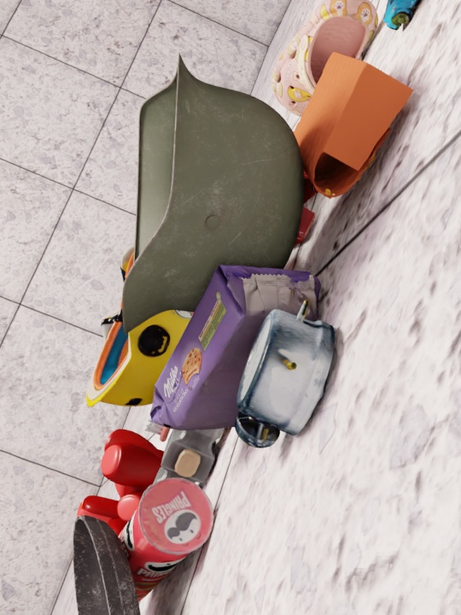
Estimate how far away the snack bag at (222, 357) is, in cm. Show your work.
Edges: (279, 268), (193, 429)
Physical size ≈ 16.3 cm
Size in pixels = √((279 − 193)² + (429 − 268)²) = 183 px
Focal length ≈ 780 px
Depth = focal length × physical size ÷ size in pixels = 780 × 16.3 ÷ 183 = 69.5 cm
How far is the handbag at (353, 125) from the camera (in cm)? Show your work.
Edges: (383, 72), (316, 192)
Physical size ≈ 12.5 cm
Size in pixels = √((383 − 316)² + (192 − 72)²) = 137 px
Depth = focal length × physical size ÷ size in pixels = 780 × 12.5 ÷ 137 = 71.2 cm
